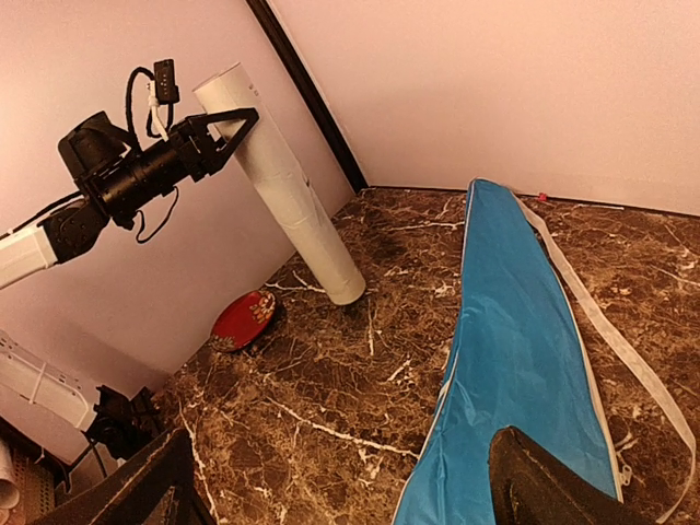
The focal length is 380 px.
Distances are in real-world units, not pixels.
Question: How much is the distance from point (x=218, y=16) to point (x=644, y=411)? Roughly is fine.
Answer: About 39 inches.

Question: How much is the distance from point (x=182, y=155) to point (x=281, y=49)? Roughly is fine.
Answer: About 22 inches.

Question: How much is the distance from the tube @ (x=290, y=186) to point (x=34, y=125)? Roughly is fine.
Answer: About 20 inches.

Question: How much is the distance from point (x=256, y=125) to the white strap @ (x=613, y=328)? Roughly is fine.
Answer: About 19 inches.

